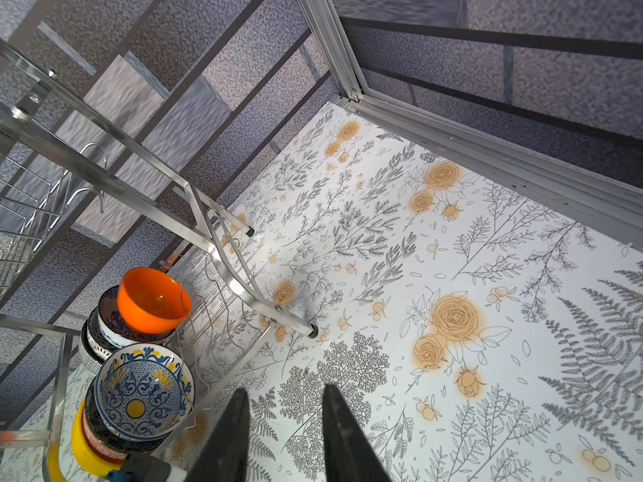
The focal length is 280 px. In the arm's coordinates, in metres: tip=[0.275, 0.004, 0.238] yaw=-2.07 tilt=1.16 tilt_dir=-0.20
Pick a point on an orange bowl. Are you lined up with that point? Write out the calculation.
Orange bowl: at (151, 301)
Where the gripper would land if lowered vertically: (424, 432)
Offset right in the picture ≈ -0.355 m
Offset up in the picture ≈ 0.169 m
Picture right, in the arm's axes = (cos(yaw), sin(yaw)) = (cos(-2.07), sin(-2.07)) = (-0.479, -0.878)
Picture up, in the arm's axes = (-sin(yaw), cos(yaw)) = (0.878, -0.479)
Move = offset right · picture right + offset up · picture up = -0.355 · (-0.479, -0.878) + 0.169 · (0.878, -0.479) = (0.318, 0.231) m
Goal = tip + move = (0.275, 0.004) + (0.318, 0.231) = (0.593, 0.235) m
Distance to move = √(0.318² + 0.231²) = 0.393 m
Lined up (within 0.02 m)? 0.393 ≥ 0.02, so no
